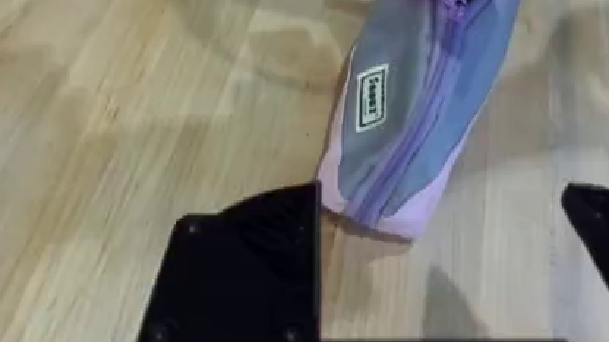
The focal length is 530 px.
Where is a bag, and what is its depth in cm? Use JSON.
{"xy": [423, 104], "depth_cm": 26.4}
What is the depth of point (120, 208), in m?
0.29
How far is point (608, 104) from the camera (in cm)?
41.2
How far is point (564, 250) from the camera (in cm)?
34.2
